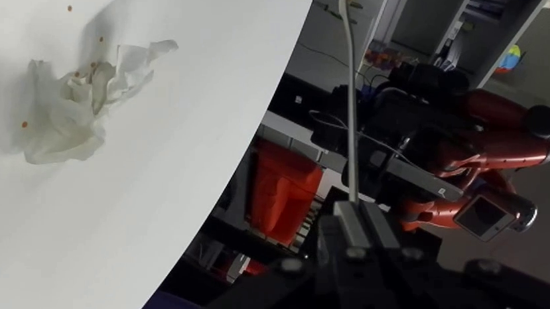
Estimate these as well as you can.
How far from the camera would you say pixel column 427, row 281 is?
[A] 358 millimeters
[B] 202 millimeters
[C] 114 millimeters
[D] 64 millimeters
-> C
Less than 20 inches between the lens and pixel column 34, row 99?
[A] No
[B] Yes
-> B
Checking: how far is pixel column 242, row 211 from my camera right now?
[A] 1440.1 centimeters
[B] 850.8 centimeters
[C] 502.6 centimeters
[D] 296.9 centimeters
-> C
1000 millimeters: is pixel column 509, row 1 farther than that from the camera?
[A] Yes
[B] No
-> A
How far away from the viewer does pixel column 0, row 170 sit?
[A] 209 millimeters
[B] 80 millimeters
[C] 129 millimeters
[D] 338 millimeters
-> D
